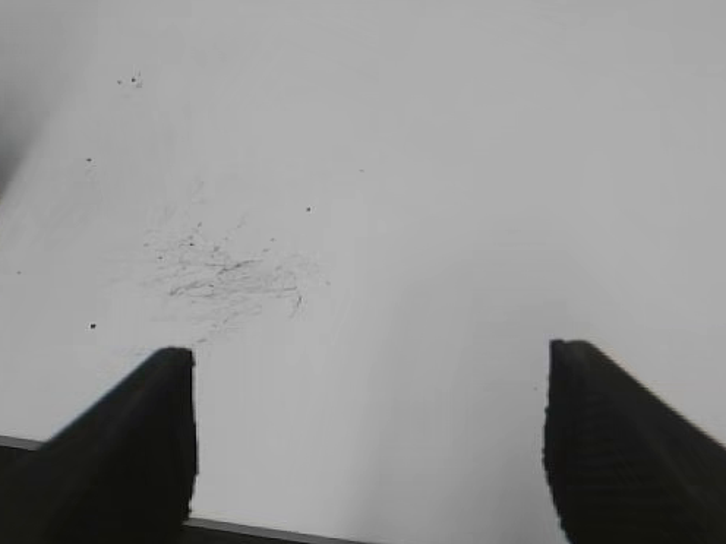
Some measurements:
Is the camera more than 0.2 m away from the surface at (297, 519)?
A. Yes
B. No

A. Yes

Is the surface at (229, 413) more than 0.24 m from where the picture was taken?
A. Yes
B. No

A. Yes

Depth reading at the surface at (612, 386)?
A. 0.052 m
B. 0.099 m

B. 0.099 m

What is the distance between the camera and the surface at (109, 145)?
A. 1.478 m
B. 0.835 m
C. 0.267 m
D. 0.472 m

D. 0.472 m

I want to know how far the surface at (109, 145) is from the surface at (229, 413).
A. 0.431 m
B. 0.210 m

B. 0.210 m

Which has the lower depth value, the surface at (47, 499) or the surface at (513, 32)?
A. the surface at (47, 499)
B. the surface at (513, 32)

A. the surface at (47, 499)

